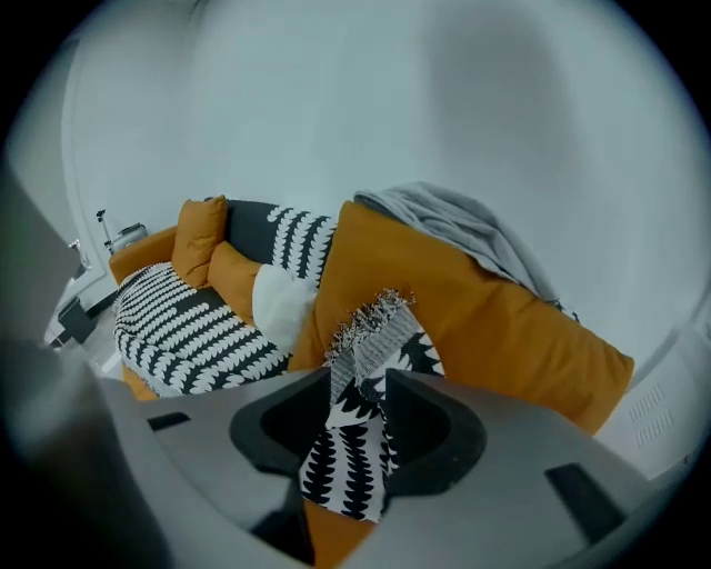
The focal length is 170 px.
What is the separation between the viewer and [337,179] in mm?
343

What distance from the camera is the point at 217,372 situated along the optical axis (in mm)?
281

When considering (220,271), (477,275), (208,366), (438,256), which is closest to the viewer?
(477,275)

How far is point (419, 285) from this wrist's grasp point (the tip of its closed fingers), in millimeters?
117

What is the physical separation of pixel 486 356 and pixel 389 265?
144 mm

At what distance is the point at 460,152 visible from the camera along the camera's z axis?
0.21 m

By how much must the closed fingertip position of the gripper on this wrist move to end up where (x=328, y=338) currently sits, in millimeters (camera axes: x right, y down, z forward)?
(-35, 27, 132)

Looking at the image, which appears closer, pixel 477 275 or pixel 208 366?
pixel 477 275

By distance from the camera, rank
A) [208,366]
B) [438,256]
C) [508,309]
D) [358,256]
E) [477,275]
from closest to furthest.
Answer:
[508,309] → [477,275] → [438,256] → [358,256] → [208,366]

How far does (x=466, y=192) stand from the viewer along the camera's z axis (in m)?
0.23

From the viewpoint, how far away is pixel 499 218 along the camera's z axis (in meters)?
0.17

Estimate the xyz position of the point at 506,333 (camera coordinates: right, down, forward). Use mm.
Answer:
(144, 48, 127)

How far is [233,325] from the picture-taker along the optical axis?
1.394 ft

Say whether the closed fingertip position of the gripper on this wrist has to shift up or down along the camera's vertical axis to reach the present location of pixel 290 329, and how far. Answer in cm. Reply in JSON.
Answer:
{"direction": "down", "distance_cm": 4.2}

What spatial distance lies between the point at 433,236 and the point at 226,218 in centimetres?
70.5

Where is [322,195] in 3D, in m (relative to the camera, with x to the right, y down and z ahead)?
(-0.085, -0.220, 0.381)

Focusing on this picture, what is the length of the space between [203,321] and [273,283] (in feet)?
0.96

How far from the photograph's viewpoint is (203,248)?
0.48 metres

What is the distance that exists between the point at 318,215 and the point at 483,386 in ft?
1.46

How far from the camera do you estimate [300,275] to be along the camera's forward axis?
40.4cm

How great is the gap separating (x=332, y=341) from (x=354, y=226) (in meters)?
0.17

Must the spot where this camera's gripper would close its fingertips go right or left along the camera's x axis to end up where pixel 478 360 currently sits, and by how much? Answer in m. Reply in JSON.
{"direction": "right", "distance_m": 0.127}

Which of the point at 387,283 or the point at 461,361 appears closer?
the point at 461,361

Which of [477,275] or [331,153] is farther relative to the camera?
[331,153]

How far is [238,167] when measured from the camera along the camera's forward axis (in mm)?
500

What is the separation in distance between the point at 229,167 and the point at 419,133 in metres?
0.77

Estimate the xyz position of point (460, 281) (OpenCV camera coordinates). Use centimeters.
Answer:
(10.9, -0.3, 16.1)
